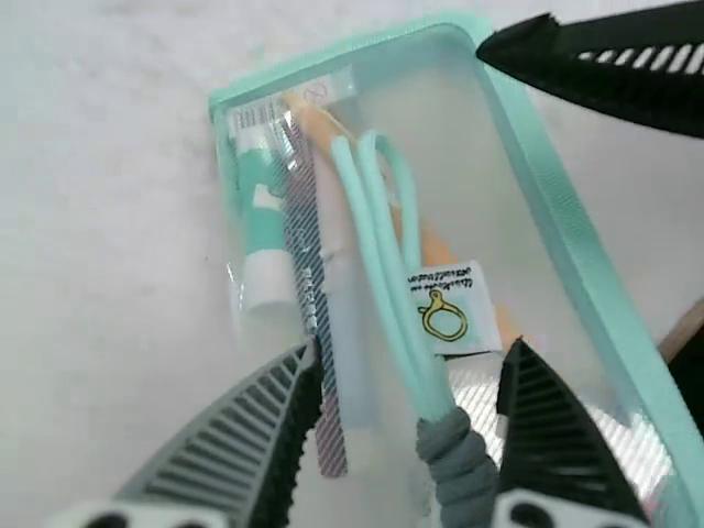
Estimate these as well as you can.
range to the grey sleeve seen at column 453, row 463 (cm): 10.5
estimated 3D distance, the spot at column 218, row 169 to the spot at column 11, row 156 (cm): 11.3
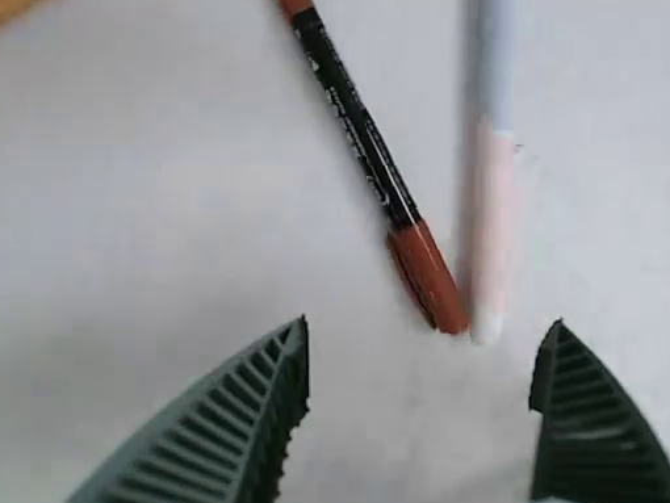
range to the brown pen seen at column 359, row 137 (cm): 18.9
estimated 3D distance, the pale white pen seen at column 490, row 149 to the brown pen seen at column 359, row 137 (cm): 4.6
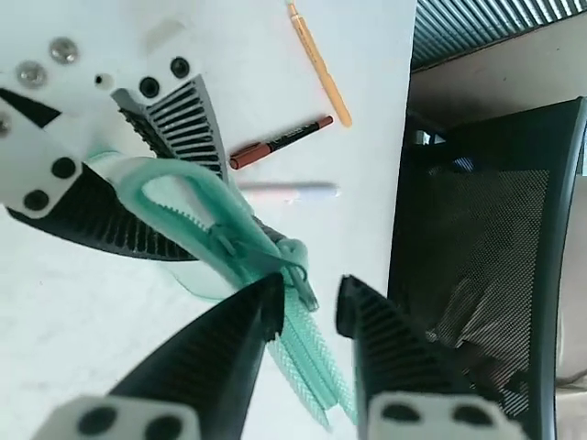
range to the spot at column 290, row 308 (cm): 15.1
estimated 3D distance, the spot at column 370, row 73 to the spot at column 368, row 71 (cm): 0.4
